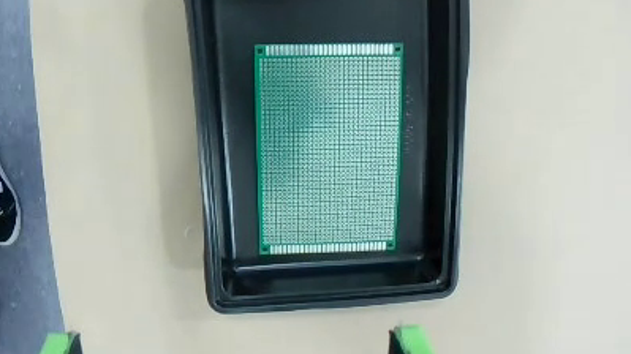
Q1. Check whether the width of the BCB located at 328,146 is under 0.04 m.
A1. No.

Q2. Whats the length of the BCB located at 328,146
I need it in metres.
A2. I'd guess 0.119 m.

